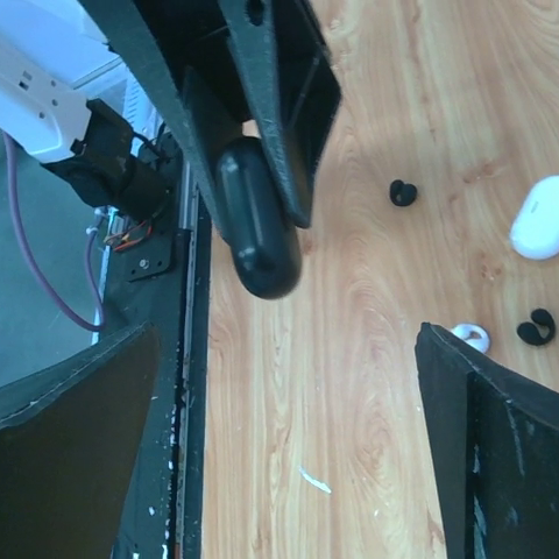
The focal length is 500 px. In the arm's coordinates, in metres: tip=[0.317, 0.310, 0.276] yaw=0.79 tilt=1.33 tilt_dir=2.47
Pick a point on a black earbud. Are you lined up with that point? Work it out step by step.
Black earbud: at (526, 331)
Going straight down, the gripper lands at: (447, 434)
Error right in the picture ≈ 0.067 m
Error up in the picture ≈ 0.066 m
Picture right, in the arm's axes = (cos(yaw), sin(yaw)) = (cos(0.79), sin(0.79)) = (0.704, 0.710)
Picture up, in the arm's axes = (-sin(yaw), cos(yaw)) = (-0.710, 0.704)
Move = error right * picture right + error up * picture up = 0.067 * (0.704, 0.710) + 0.066 * (-0.710, 0.704) = (0.000, 0.094) m
New position = tip + move = (0.317, 0.310) + (0.000, 0.094) = (0.317, 0.404) m
Length of the move = sqrt(0.000^2 + 0.094^2) = 0.094 m
Lined up (within 0.02 m)? 0.094 >= 0.02, so no
